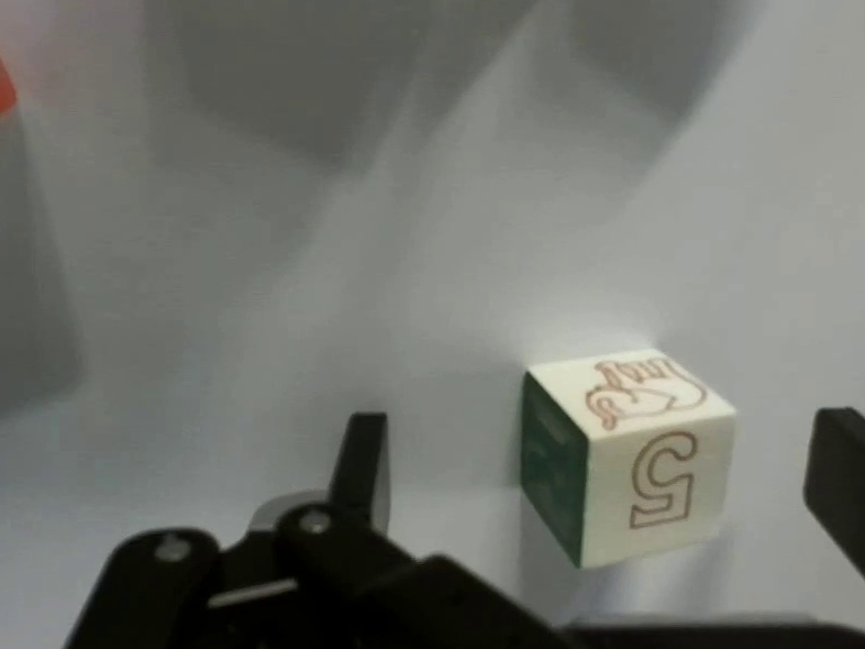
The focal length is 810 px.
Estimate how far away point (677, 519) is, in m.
0.15
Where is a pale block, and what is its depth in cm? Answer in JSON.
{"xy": [655, 479], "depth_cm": 14.7}
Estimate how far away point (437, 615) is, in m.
0.09
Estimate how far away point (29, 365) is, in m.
0.14
